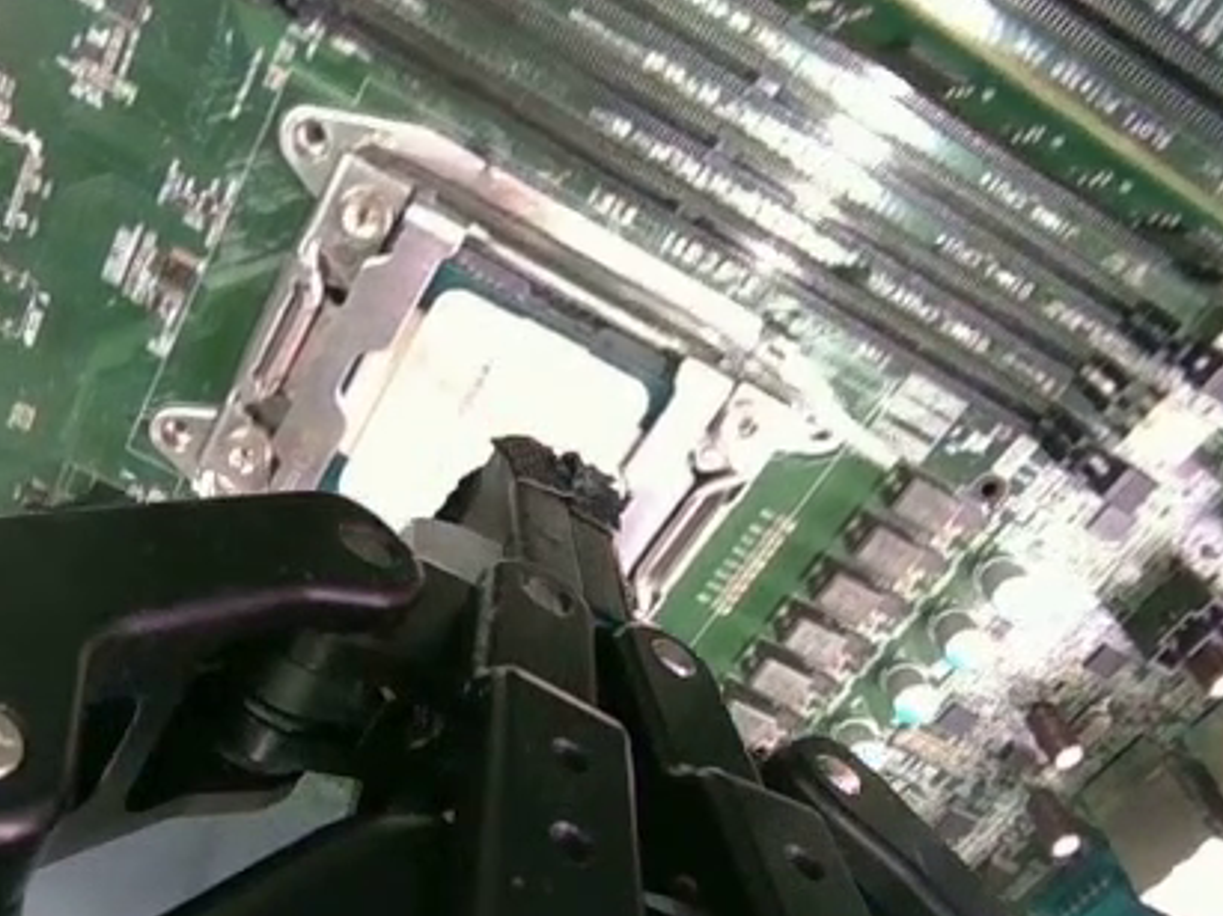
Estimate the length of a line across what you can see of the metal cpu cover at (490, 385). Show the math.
Real size ≈ 8.3 cm
Endpoints: (275, 292), (739, 494)
Size in pixels = √((739 − 275)² + (494 − 292)²) = 506 px
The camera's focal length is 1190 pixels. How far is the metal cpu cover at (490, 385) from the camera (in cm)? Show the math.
Depth = focal length × real size ÷ size in pixels = 1190 × 8.3 ÷ 506 = 19.5 cm
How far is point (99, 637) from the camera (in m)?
0.08
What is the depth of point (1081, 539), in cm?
20.3
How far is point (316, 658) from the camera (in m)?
0.10
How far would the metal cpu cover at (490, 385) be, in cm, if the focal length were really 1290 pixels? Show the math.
Depth = focal length × real size ÷ size in pixels = 1290 × 8.3 ÷ 506 = 21.2 cm
